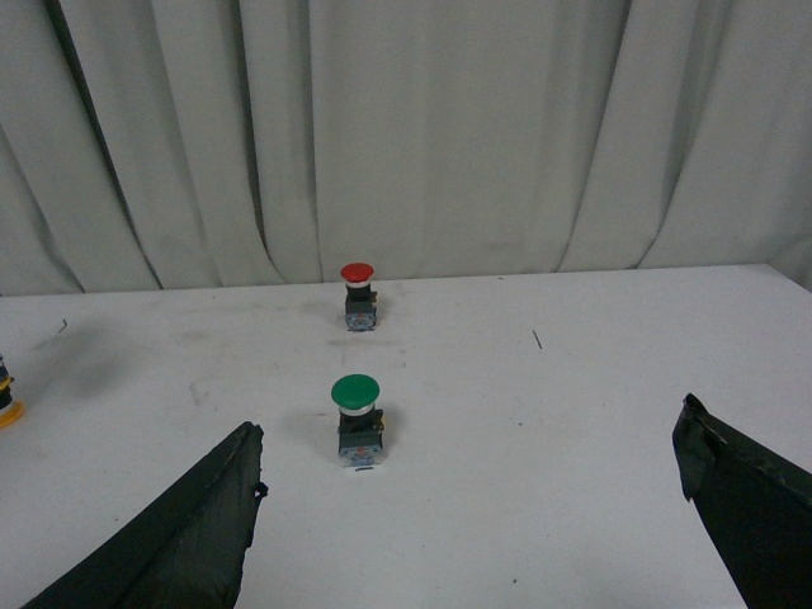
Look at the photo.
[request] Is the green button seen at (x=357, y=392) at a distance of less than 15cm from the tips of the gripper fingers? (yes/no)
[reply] no
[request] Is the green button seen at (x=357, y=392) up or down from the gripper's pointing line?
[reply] down
